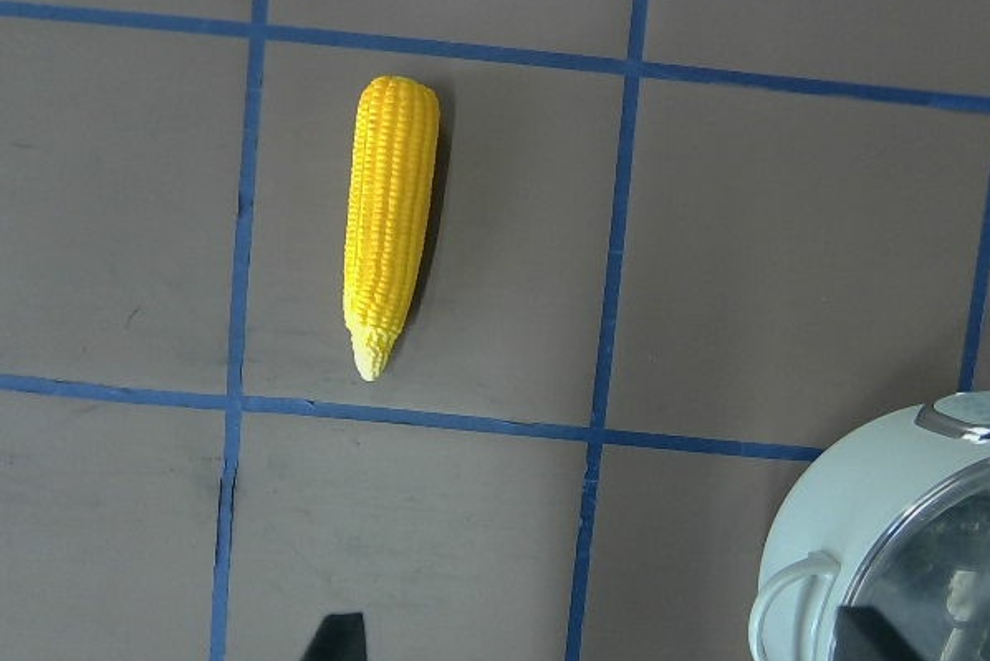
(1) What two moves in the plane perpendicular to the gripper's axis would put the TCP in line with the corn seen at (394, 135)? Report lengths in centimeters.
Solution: left: 9.5, up: 15.4
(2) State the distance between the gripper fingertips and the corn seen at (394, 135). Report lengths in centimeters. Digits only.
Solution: 35.8
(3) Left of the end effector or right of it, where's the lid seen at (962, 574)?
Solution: right
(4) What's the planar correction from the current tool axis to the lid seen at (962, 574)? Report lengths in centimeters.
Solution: right: 25.5, down: 11.5
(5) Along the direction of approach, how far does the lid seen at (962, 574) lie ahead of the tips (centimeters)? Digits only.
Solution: 30.7
